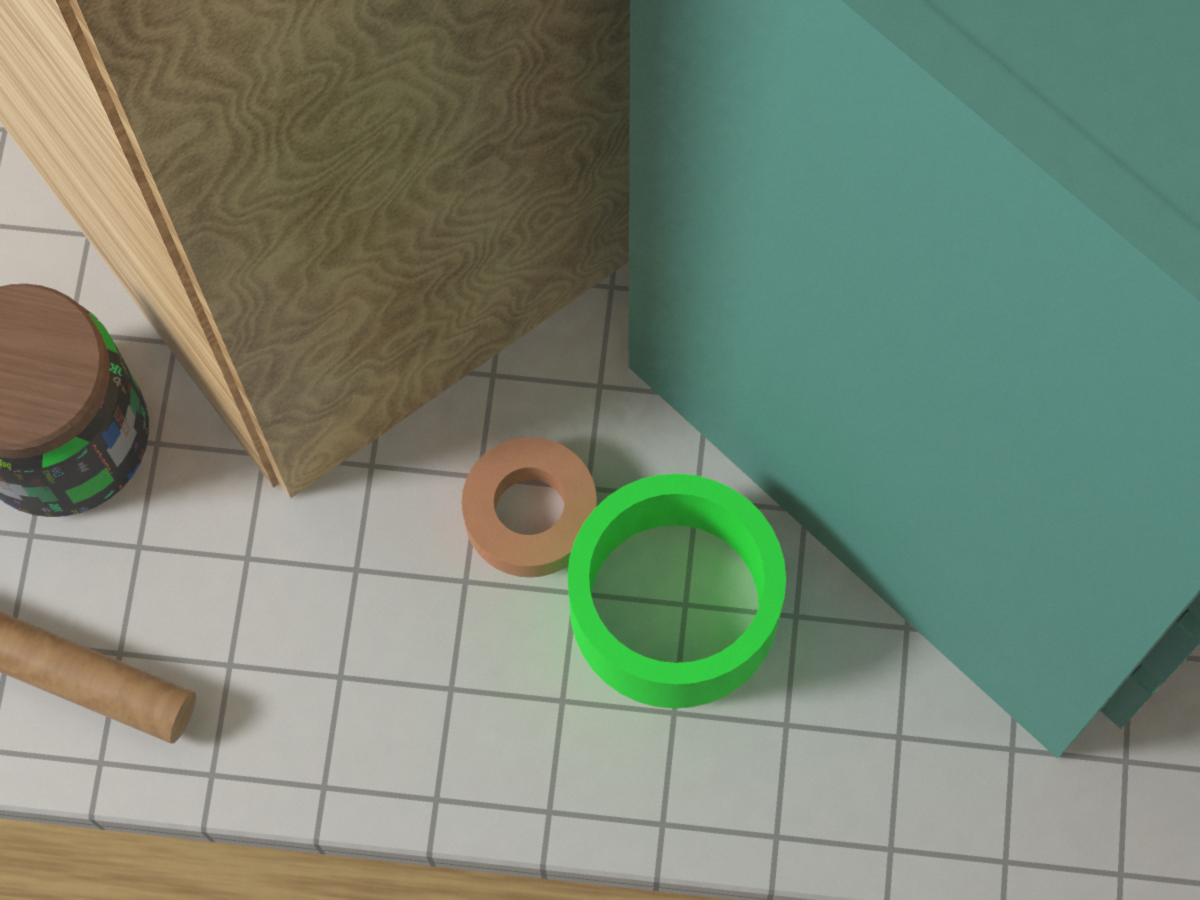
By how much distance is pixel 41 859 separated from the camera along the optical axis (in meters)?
2.025

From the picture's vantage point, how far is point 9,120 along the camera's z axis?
1.131m

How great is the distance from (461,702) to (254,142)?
0.352 m

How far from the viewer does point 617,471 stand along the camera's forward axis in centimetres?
113.0

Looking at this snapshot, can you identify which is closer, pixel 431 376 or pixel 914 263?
pixel 914 263

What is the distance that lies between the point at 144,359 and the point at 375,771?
226mm

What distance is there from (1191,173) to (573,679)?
1.604ft

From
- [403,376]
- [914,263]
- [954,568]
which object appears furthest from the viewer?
[403,376]

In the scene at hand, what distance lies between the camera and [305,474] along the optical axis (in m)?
1.114

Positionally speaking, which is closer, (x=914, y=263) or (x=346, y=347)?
(x=914, y=263)

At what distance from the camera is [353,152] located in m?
0.877

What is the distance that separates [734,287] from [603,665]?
0.669ft

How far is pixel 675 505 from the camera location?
1.092 meters

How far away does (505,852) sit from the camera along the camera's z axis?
107.4 centimetres

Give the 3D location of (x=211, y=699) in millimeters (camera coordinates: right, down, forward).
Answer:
(-174, 112, 1097)

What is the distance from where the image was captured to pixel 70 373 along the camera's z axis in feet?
3.434

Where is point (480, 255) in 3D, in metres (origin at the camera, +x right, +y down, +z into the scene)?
(-0.050, -0.082, 1.035)

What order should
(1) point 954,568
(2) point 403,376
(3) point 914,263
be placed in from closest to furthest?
(3) point 914,263, (1) point 954,568, (2) point 403,376

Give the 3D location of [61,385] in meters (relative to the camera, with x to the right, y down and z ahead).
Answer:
(-0.229, -0.027, 1.045)

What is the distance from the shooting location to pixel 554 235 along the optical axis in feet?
3.517

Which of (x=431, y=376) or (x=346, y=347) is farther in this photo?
(x=431, y=376)

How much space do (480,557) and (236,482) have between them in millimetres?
119

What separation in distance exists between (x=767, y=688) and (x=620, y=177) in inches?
9.30
